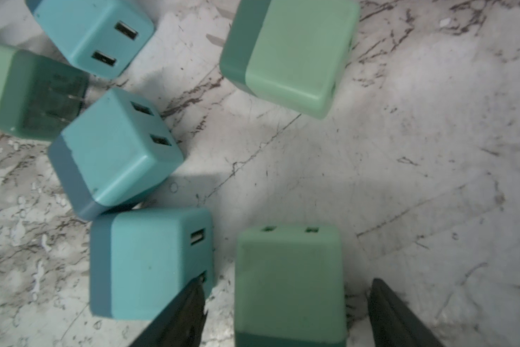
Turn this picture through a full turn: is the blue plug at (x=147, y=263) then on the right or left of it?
Left
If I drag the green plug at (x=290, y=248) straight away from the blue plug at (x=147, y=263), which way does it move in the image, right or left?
Right
